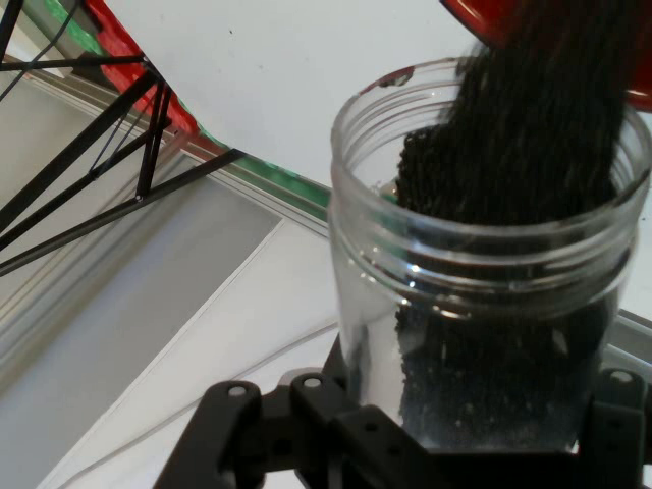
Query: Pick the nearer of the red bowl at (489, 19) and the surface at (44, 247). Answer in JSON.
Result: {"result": "red bowl at (489, 19)"}
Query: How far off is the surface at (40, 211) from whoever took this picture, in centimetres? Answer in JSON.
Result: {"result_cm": 95.4}
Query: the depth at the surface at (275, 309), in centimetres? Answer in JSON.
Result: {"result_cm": 87.2}
